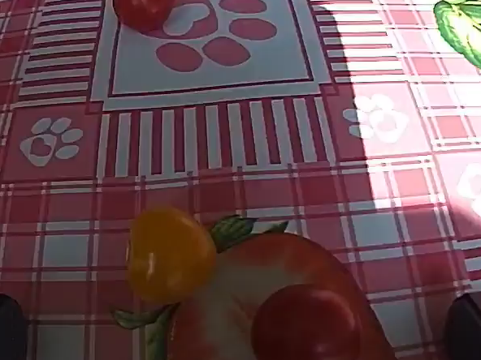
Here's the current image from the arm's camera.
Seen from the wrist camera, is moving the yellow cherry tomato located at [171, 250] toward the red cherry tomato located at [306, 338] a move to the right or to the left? right
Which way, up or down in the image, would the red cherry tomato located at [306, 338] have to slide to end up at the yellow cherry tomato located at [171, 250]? up
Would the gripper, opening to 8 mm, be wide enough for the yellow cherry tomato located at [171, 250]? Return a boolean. False
